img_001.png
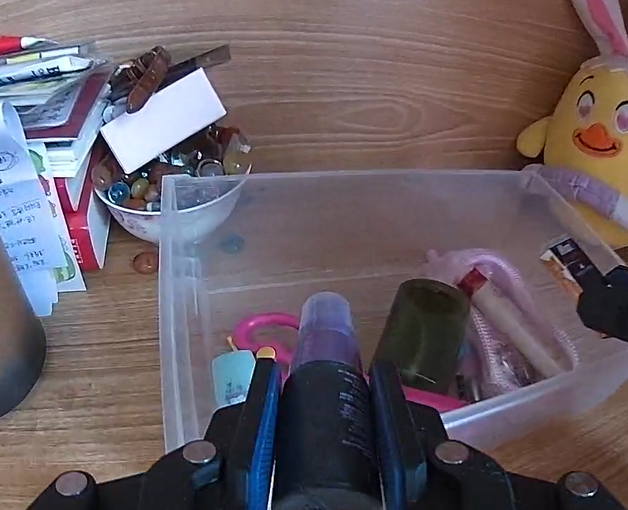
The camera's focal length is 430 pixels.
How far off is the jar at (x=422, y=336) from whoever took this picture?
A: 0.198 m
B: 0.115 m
A
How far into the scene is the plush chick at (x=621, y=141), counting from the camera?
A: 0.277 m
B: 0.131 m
A
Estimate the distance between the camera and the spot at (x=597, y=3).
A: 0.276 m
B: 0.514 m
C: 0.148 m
A
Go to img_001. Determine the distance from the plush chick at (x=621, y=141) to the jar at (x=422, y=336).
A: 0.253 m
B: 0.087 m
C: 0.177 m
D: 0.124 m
A
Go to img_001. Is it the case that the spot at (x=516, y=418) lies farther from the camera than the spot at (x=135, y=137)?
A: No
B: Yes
A
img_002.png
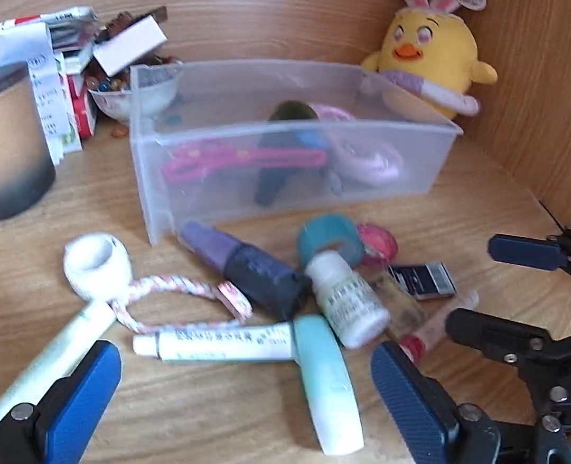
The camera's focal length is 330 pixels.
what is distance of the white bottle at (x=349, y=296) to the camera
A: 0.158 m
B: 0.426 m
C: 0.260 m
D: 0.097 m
A
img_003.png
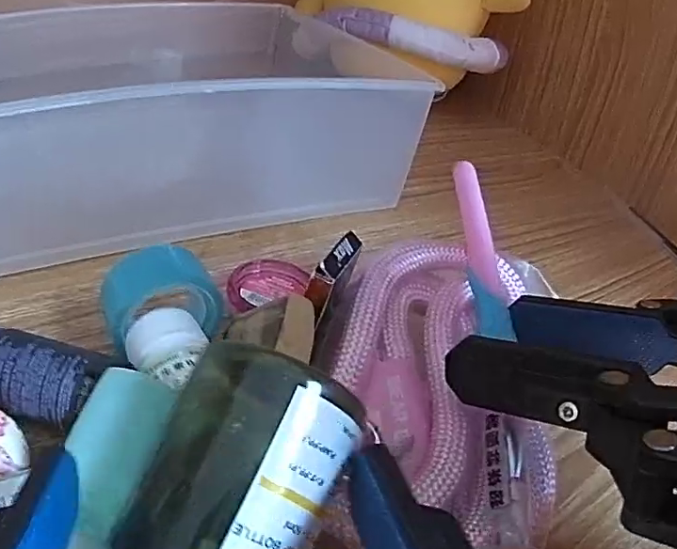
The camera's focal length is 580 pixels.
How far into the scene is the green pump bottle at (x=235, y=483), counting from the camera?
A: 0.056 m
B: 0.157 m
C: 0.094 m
C
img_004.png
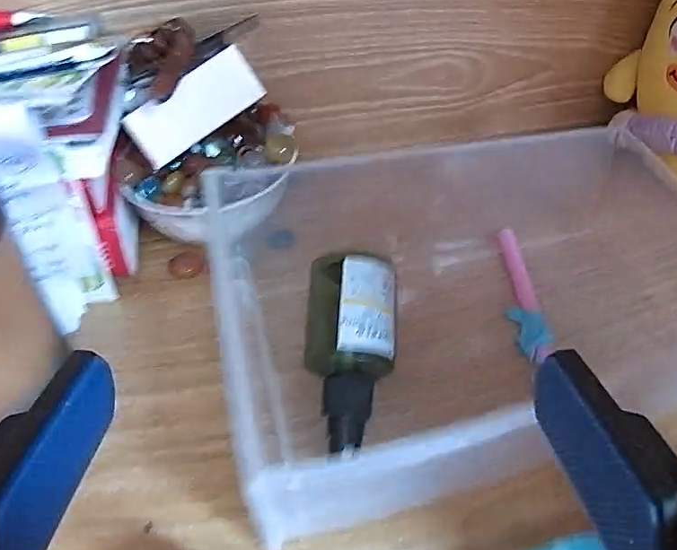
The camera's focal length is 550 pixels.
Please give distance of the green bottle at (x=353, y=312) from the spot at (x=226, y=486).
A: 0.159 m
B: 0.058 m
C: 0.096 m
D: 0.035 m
C
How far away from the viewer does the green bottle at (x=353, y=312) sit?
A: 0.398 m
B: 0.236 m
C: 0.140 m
B
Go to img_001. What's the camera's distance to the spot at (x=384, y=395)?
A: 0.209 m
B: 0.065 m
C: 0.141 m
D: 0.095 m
D
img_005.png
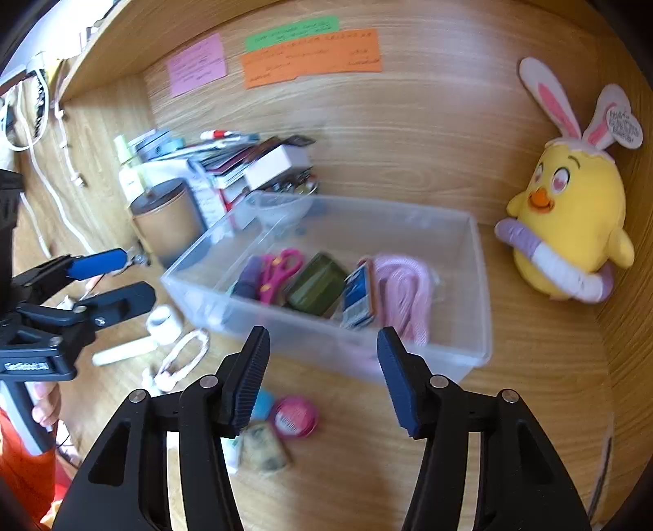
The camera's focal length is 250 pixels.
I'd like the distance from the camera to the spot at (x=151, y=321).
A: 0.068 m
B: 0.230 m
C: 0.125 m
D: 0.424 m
B
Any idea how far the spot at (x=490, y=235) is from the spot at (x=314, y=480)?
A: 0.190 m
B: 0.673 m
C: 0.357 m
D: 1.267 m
C
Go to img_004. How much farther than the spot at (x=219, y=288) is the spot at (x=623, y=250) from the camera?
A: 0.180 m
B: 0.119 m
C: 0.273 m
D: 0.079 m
B
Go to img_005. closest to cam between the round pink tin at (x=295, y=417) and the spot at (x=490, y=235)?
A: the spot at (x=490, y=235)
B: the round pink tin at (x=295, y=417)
B
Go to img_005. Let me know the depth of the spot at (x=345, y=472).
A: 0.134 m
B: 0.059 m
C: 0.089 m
A
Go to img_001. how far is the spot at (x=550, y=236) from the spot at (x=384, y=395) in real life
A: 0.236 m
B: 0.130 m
A
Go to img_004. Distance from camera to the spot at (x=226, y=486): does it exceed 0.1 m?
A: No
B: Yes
B
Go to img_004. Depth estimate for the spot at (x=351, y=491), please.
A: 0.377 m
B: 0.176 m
B
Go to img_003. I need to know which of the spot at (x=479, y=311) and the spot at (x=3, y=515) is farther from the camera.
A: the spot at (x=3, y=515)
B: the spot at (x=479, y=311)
B
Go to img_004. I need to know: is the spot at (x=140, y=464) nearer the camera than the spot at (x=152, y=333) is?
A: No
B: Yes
B
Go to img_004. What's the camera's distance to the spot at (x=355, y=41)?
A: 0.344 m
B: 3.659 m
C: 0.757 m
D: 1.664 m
A
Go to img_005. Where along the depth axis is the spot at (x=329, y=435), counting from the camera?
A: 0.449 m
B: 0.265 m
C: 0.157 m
C
